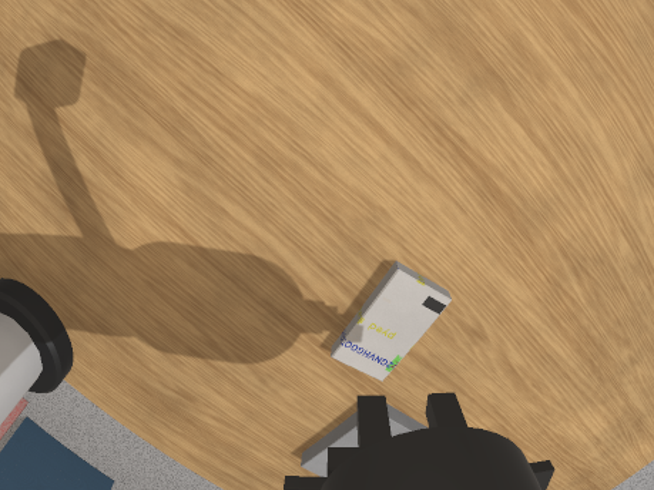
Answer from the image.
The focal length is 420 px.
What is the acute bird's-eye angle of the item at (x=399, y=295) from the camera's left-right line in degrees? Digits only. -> 60
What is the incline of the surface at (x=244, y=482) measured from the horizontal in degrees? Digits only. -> 0
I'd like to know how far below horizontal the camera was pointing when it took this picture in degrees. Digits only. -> 67
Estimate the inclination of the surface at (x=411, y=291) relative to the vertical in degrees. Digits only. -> 90
